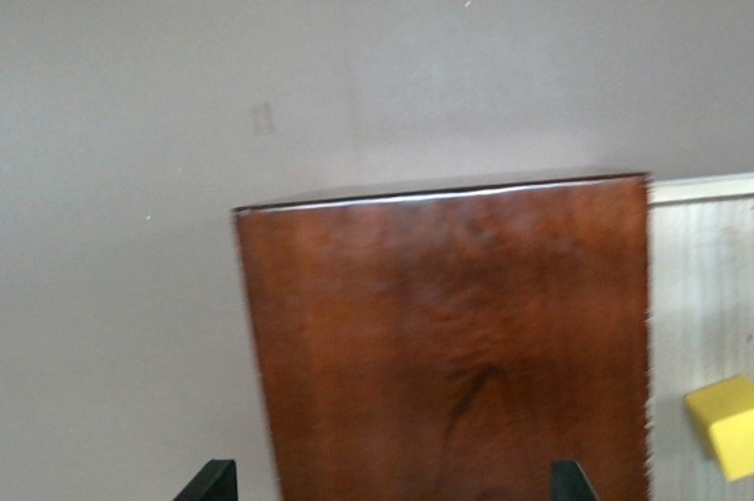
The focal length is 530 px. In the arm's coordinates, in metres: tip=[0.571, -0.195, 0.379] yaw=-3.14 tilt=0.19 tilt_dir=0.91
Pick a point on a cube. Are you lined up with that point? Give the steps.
Cube: pixel (739, 418)
Going straight down, the gripper lands at: (443, 306)
Offset right in the image ≈ 0.206 m
Offset up in the image ≈ -0.093 m
Image right, in the arm's axes = (cos(yaw), sin(yaw)) = (cos(-3.14), sin(-3.14)) = (-1.000, -0.002)
Image up, in the arm's axes = (-sin(yaw), cos(yaw)) = (0.002, -1.000)
Move = offset right * image right + offset up * image up = 0.206 * (-1.000, -0.002) + (-0.093) * (0.002, -1.000) = (-0.206, 0.093) m
Target = tip + move = (0.571, -0.195) + (-0.206, 0.093) = (0.365, -0.102) m
Distance to move = sqrt((-0.206)^2 + 0.093^2) = 0.226 m
Lined up (within 0.02 m)? 0.226 >= 0.02, so no
